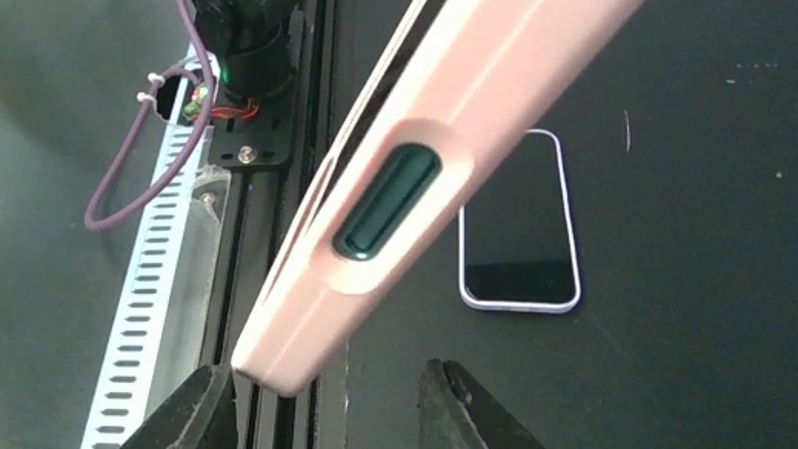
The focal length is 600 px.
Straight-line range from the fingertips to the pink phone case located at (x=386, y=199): 4.5 centimetres.
